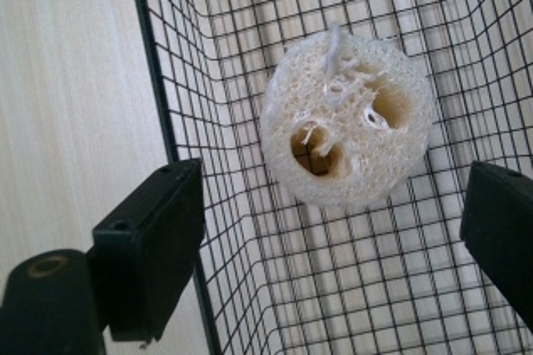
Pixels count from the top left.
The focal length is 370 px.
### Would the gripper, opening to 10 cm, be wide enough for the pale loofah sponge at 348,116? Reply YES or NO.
YES.

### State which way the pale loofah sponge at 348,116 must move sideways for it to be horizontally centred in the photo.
Left.

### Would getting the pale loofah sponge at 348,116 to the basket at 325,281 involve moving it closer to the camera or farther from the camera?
Farther.

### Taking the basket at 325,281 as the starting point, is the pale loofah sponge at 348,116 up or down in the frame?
Up.

